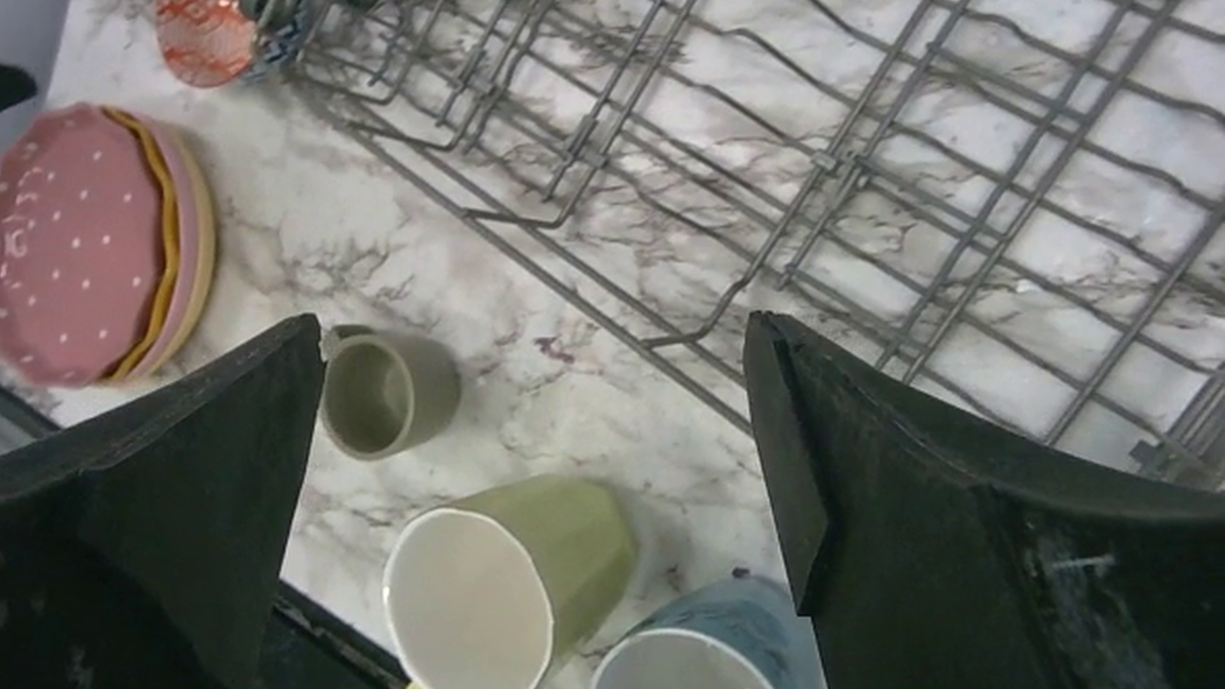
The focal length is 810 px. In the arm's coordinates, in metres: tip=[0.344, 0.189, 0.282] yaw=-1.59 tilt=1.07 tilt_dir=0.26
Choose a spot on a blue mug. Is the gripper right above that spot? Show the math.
Blue mug: pixel (731, 648)
Where the gripper would land: (813, 330)
Error right in the picture ≈ -0.016 m
Error up in the picture ≈ -0.113 m
Picture right, in the arm's axes = (cos(yaw), sin(yaw)) = (cos(-1.59), sin(-1.59)) = (-0.019, -1.000)
Picture up, in the arm's axes = (-sin(yaw), cos(yaw)) = (1.000, -0.019)
Move = error right · picture right + error up · picture up = -0.016 · (-0.019, -1.000) + (-0.113) · (1.000, -0.019) = (-0.113, 0.018) m
New position = tip + move = (0.344, 0.189) + (-0.113, 0.018) = (0.231, 0.207) m
Distance to move = √((-0.113)² + 0.018²) = 0.114 m
Lined up (within 0.02 m)? 0.114 ≥ 0.02, so no
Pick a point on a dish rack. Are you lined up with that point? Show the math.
Dish rack: pixel (822, 23)
Where the gripper would land: (813, 330)
Error right in the picture ≈ 0.012 m
Error up in the picture ≈ 0.146 m
Picture right, in the arm's axes = (cos(yaw), sin(yaw)) = (cos(-1.59), sin(-1.59)) = (-0.019, -1.000)
Picture up, in the arm's axes = (-sin(yaw), cos(yaw)) = (1.000, -0.019)
Move = error right · picture right + error up · picture up = 0.012 · (-0.019, -1.000) + 0.146 · (1.000, -0.019) = (0.146, -0.015) m
New position = tip + move = (0.344, 0.189) + (0.146, -0.015) = (0.490, 0.174) m
Distance to move = √(0.146² + (-0.015)²) = 0.147 m
Lined up (within 0.02 m)? 0.147 ≥ 0.02, so no
